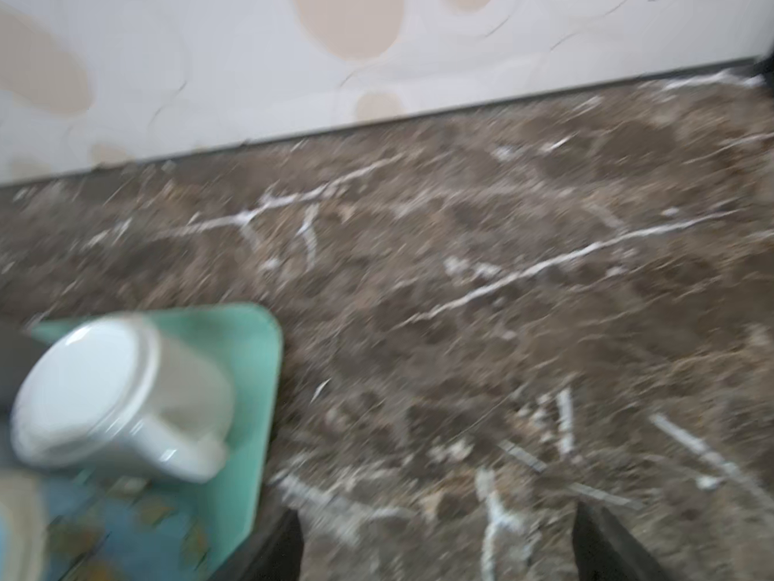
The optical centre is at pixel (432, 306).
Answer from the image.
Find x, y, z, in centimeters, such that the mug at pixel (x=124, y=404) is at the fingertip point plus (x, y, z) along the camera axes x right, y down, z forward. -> -16.9, 0.0, 11.4
